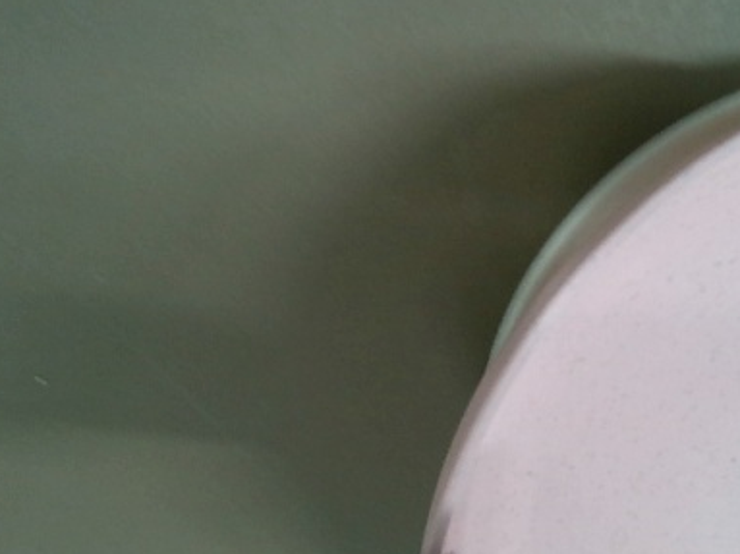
<question>Range to the spot at pixel 236,278, in mm? A rough figure will do. Format: JSON</question>
<answer>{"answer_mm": 223}</answer>
<question>quick q: the spot at pixel 408,385 under 400 mm from the cam? Format: JSON</question>
<answer>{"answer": true}</answer>
<question>What is the true 3D distance from the spot at pixel 114,211 to the spot at pixel 681,265, in mm? A rough figure will do. Format: JSON</question>
<answer>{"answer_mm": 149}</answer>
<question>500 mm: is the spot at pixel 114,211 farther than that from the camera? Format: JSON</question>
<answer>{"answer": false}</answer>
